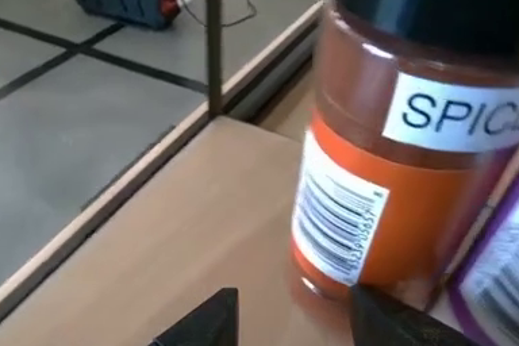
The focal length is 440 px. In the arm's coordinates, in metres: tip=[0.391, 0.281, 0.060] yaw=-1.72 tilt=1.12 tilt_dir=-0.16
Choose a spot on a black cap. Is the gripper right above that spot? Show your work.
Black cap: pixel (507, 19)
Spot straight below the gripper: (285, 342)
Error right in the picture ≈ 0.026 m
Error up in the picture ≈ 0.002 m
Picture right, in the arm's axes = (cos(yaw), sin(yaw)) = (cos(-1.72), sin(-1.72)) = (-0.149, -0.989)
Picture up, in the arm's axes = (-sin(yaw), cos(yaw)) = (0.989, -0.149)
Move = error right × picture right + error up × picture up = 0.026 × (-0.149, -0.989) + 0.002 × (0.989, -0.149) = (-0.002, -0.026) m
Target = tip + move = (0.391, 0.281) + (-0.002, -0.026) = (0.389, 0.255) m
Length of the move = √((-0.002)² + (-0.026)²) = 0.026 m
Lined up (within 0.02 m)? 0.026 ≥ 0.02, so no
